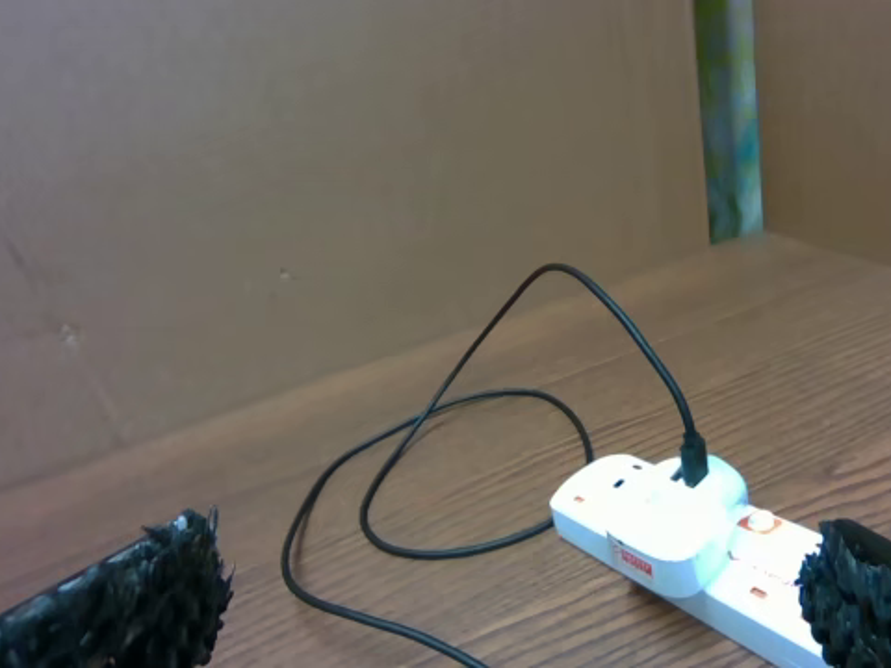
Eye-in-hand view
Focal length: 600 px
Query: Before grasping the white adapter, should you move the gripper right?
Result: yes
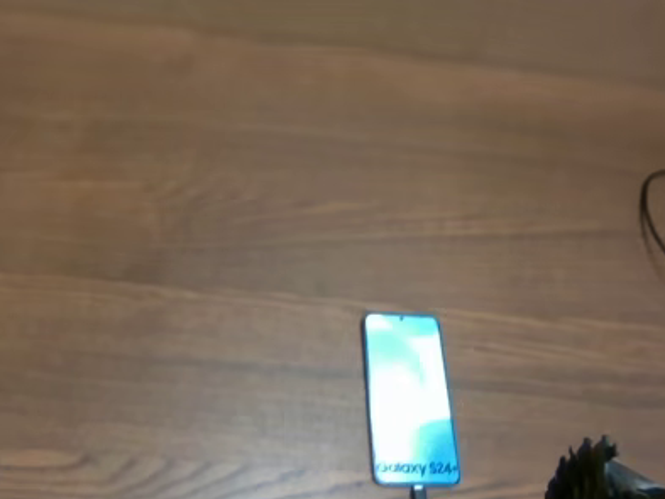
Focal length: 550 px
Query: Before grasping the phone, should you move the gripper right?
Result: yes
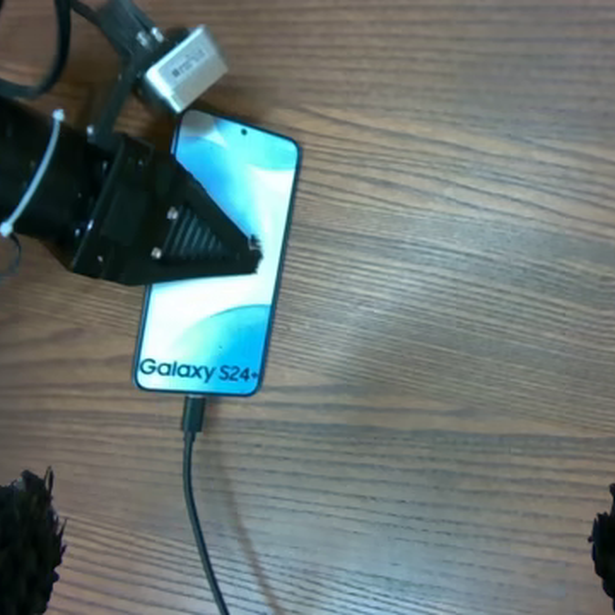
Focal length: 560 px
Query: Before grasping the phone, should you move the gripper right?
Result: no
